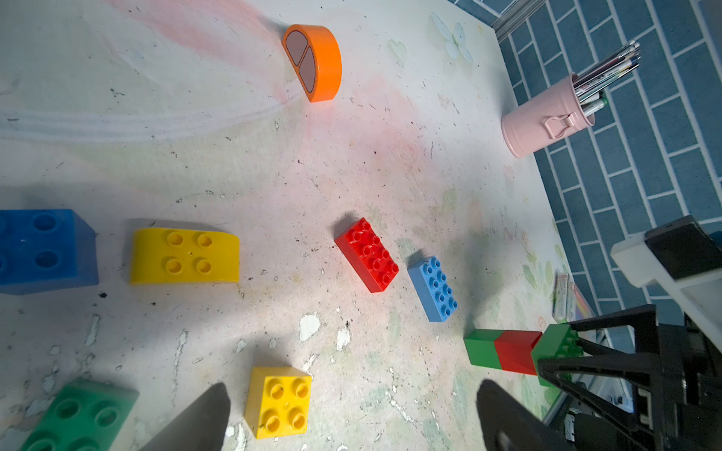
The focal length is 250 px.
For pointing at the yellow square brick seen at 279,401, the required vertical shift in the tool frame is down.
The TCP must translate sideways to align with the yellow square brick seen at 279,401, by 45 millimetres to the left.
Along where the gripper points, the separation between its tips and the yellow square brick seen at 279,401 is 34 millimetres.
